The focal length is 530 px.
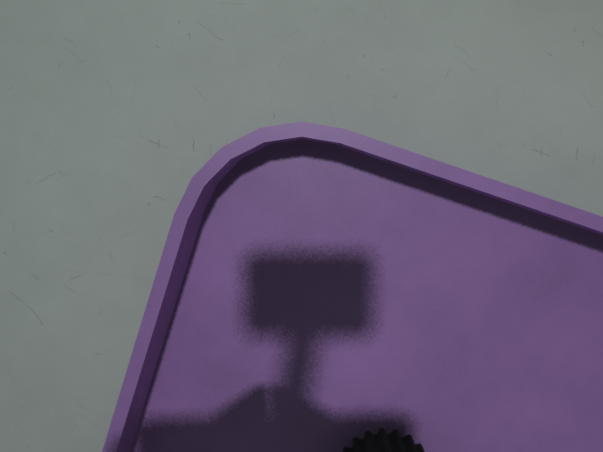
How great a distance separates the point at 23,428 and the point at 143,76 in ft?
0.606

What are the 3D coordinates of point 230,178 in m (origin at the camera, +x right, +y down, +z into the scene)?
(-0.033, -0.022, 0.244)

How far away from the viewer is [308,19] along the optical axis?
0.778 ft

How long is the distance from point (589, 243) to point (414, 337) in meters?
0.092

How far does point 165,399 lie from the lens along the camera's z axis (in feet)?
0.852

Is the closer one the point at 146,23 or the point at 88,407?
the point at 146,23

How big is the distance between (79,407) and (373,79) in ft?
0.702

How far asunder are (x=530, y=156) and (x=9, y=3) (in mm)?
247

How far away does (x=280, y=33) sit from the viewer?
23.8 centimetres

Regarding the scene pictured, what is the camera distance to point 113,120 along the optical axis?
24.5 centimetres

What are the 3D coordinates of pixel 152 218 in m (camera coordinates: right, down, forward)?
(-0.070, -0.003, 0.251)

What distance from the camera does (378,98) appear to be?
241 millimetres

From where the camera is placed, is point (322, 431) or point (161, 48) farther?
point (322, 431)

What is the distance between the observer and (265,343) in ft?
0.836

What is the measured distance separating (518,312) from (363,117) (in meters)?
0.118

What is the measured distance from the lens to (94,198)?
25.0 centimetres

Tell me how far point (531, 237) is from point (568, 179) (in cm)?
3.2

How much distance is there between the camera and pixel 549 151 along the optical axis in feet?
0.798

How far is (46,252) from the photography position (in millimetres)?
254

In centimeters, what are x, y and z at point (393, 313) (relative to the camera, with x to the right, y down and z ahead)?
(4.4, 4.2, 25.2)
